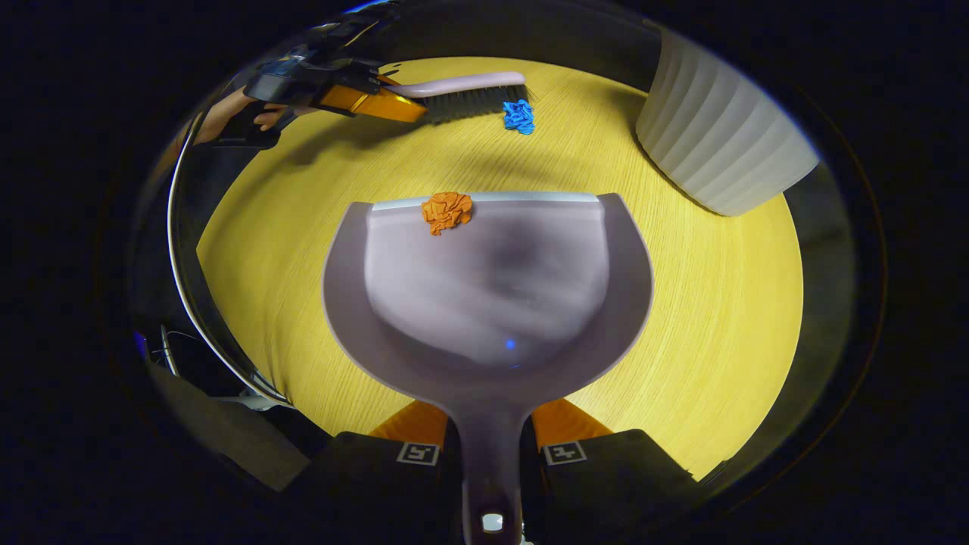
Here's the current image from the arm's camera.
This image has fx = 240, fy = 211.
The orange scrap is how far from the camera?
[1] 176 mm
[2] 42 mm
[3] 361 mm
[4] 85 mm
[1] 176 mm
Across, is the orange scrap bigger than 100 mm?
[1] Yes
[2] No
[2] No
